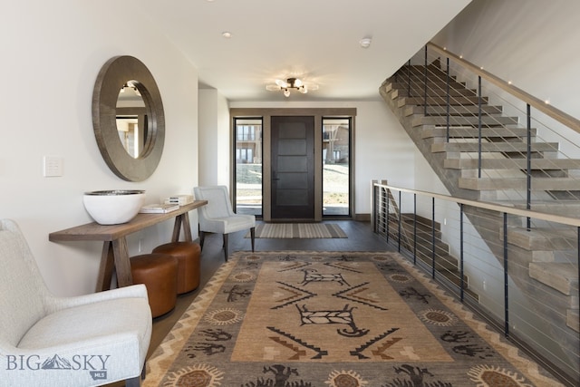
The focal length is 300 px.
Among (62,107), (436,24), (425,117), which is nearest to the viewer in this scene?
(62,107)

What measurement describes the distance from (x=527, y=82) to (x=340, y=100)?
336cm

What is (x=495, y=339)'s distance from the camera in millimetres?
1839

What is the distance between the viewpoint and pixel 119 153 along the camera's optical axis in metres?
2.34

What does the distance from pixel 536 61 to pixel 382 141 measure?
127 inches

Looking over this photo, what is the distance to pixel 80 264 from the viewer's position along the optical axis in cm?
202

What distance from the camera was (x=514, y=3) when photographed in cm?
358

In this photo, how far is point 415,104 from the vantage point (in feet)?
13.8

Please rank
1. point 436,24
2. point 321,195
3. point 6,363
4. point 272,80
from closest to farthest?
point 6,363
point 436,24
point 272,80
point 321,195

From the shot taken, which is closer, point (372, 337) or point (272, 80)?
point (372, 337)

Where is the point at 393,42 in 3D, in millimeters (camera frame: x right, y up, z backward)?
(1180, 1721, -3441)

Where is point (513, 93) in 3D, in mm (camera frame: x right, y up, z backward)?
(1714, 765, -2322)

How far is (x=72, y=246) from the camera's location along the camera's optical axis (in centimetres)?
195

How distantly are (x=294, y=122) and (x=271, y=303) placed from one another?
4627 mm

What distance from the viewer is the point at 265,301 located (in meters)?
2.42

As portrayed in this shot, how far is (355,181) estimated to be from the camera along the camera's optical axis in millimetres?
6398

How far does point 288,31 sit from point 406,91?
2.30 meters

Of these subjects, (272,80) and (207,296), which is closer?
(207,296)

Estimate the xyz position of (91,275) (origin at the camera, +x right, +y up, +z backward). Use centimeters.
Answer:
(-140, -58, -213)

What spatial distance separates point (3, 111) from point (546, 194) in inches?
173

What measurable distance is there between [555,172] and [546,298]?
1592 mm

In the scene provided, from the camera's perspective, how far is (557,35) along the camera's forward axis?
9.84 feet

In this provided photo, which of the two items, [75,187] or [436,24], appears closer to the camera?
[75,187]
